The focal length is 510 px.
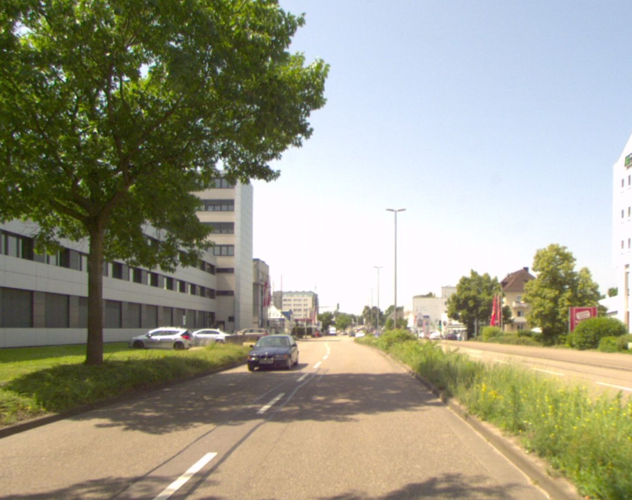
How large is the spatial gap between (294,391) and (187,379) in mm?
4417

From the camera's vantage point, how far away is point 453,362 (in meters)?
14.6

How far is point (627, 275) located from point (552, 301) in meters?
9.97

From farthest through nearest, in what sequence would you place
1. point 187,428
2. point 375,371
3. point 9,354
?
point 9,354 > point 375,371 > point 187,428

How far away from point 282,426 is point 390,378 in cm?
796

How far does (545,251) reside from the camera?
4382cm

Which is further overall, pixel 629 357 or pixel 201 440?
pixel 629 357

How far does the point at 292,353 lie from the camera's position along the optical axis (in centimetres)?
2049

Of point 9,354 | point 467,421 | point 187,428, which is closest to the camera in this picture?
point 467,421

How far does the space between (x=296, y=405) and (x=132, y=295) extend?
37514mm

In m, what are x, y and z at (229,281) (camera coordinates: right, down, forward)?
(-12.15, 4.95, 75.91)

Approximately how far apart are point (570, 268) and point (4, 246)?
4078 cm

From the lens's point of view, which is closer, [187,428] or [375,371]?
[187,428]

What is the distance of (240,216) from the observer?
252 ft

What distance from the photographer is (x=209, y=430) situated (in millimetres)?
8552

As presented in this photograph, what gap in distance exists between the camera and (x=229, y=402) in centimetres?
1185

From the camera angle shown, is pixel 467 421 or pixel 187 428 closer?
pixel 467 421

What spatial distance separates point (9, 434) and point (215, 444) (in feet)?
11.0

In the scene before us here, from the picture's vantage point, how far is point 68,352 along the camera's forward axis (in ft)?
87.6

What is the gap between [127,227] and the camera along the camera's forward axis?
15303 millimetres

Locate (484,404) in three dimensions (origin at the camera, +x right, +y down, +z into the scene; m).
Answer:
(2.54, 2.31, 7.26)

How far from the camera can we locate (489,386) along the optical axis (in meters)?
9.28

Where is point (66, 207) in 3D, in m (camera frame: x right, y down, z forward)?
(-7.24, -1.13, 16.25)
